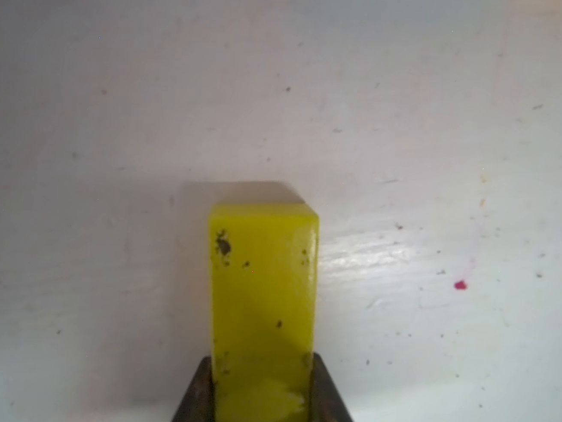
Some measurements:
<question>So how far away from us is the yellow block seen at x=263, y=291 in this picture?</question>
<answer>The yellow block seen at x=263, y=291 sits about 7.3 centimeters away.</answer>
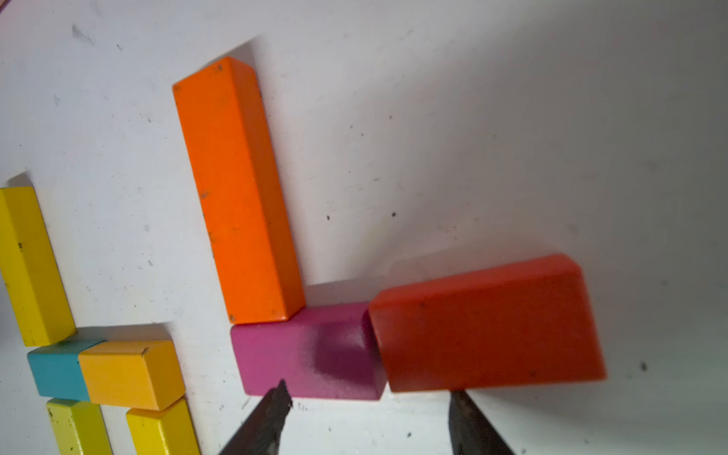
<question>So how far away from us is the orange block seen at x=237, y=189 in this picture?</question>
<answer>The orange block seen at x=237, y=189 sits about 10.6 centimeters away.</answer>
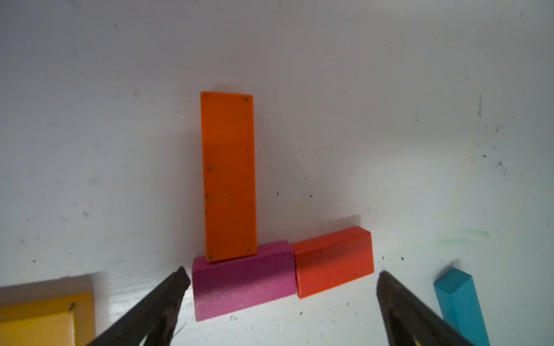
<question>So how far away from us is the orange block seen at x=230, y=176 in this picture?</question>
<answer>The orange block seen at x=230, y=176 sits about 11.2 centimeters away.</answer>
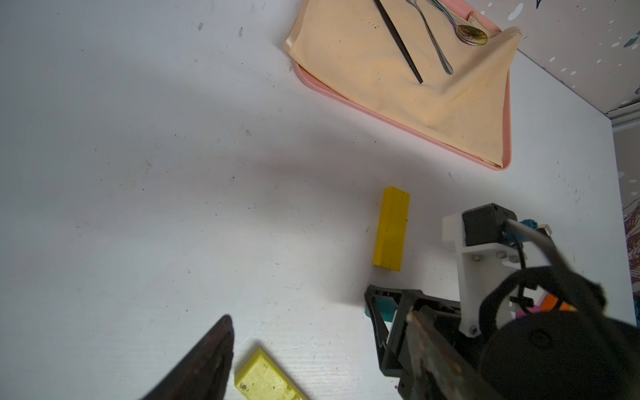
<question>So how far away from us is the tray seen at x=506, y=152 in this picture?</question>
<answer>The tray seen at x=506, y=152 sits about 36.9 centimeters away.</answer>
